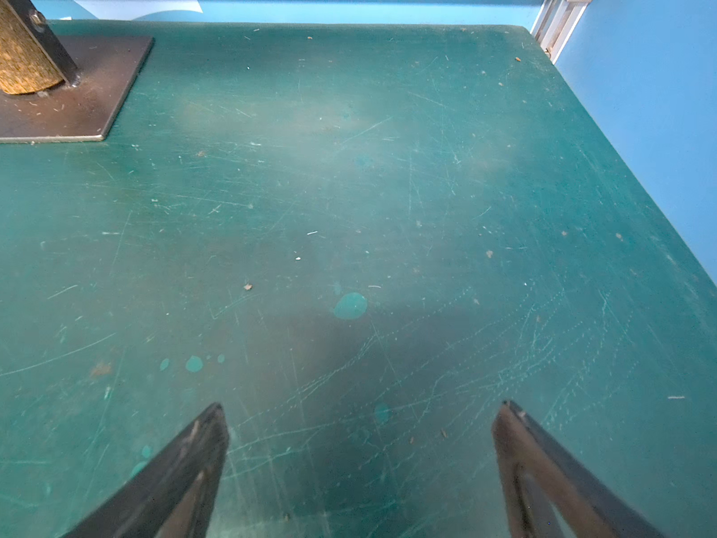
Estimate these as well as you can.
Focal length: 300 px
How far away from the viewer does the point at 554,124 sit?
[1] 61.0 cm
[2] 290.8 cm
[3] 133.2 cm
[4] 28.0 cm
4
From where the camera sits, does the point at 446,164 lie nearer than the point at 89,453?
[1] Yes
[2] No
2
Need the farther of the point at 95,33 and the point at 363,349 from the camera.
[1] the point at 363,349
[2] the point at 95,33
2
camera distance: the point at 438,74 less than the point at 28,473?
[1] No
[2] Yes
1
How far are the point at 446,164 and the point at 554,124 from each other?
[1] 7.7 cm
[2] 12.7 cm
2
